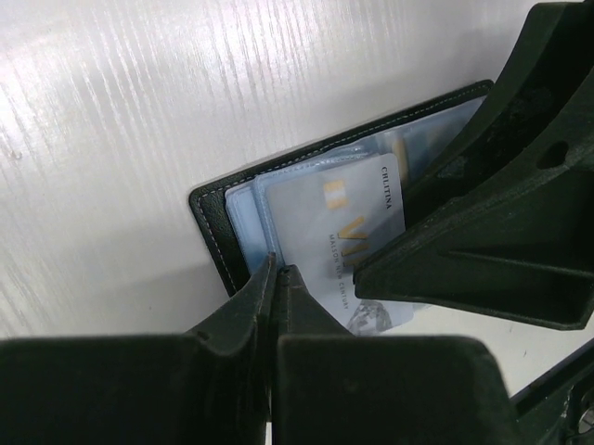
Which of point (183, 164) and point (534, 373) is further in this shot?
point (534, 373)

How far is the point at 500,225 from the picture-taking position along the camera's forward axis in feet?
0.403

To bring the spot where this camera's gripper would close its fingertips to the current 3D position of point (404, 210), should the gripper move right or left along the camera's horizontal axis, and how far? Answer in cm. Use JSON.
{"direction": "right", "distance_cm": 5.2}

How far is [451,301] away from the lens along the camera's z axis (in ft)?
0.458

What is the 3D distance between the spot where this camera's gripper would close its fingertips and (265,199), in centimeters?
3.1

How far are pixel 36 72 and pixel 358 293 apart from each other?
0.428 feet

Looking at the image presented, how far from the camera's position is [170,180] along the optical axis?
13.2 centimetres

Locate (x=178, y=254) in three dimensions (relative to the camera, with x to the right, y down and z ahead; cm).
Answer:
(-4.7, 1.1, 14.0)

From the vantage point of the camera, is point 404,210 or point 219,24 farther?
point 404,210

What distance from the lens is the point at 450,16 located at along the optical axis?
0.165 m

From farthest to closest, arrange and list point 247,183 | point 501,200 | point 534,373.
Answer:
point 534,373 > point 247,183 > point 501,200

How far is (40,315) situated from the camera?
0.125 meters

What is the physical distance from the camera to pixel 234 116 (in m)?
0.136

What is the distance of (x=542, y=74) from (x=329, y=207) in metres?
0.091

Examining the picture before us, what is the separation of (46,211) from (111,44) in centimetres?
5.8

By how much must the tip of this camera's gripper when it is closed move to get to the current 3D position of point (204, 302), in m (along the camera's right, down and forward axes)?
(-0.033, 0.013, 0.001)

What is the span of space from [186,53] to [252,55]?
0.024 m

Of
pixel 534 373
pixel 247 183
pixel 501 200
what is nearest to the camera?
pixel 501 200

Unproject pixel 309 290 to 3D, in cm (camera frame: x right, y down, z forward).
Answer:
(0.4, 2.8, 15.7)

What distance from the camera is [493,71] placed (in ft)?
0.606

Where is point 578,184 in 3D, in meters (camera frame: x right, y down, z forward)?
(0.088, -0.014, 0.113)

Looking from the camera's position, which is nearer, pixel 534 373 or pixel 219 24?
pixel 219 24

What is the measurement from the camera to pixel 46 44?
0.351ft

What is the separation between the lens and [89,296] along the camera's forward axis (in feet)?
0.426

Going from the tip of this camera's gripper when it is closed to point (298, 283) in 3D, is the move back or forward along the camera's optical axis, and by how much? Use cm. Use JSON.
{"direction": "back", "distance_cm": 3.1}

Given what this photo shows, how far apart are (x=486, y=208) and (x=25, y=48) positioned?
0.149m

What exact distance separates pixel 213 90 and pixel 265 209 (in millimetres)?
47
